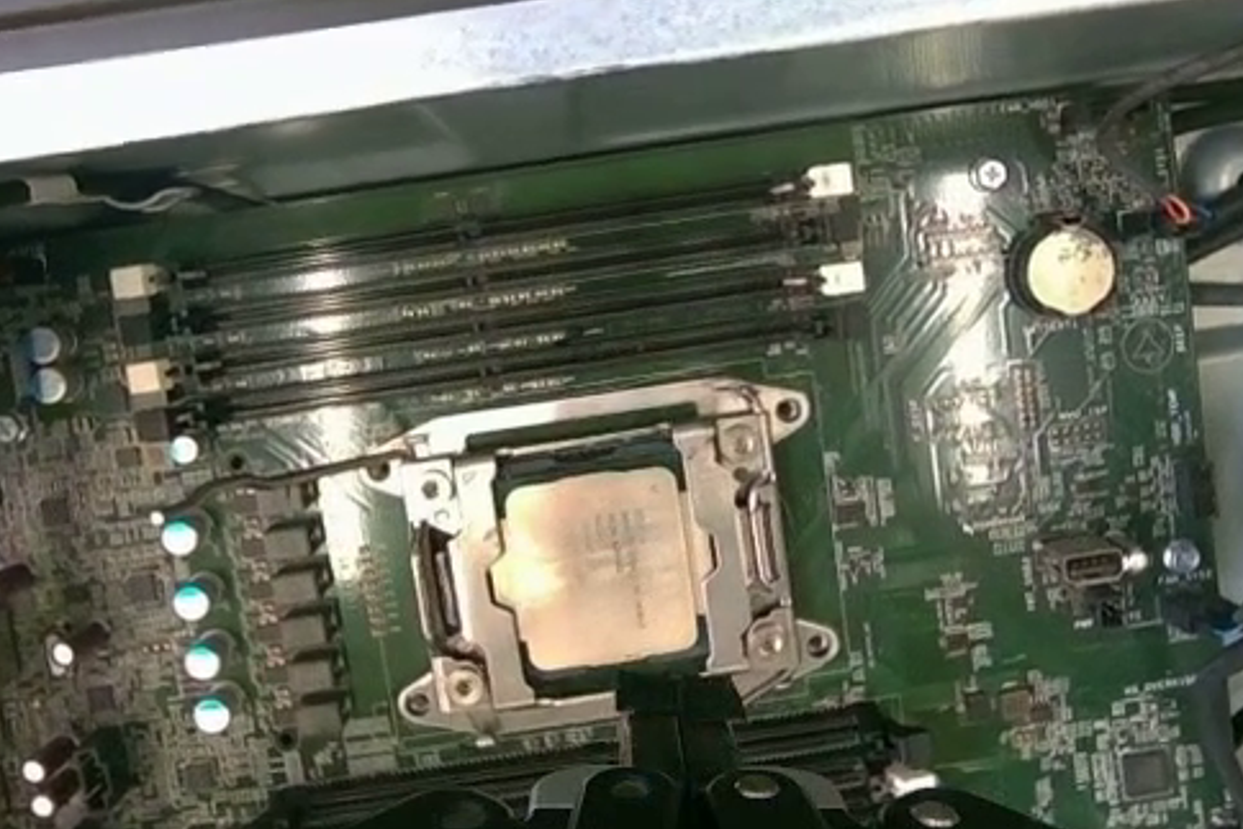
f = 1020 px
(1) the cpu, width
Round it. Tell me briefly.
Solution: 2 inches or so.
(2) What depth would a depth sensor at the camera report for the motherboard? Round it. Tell me briefly.
Solution: 9 inches.
(3) What distance separates the cpu from the camera? Round it. Tell me briefly.
Solution: Estimated at 9 inches.
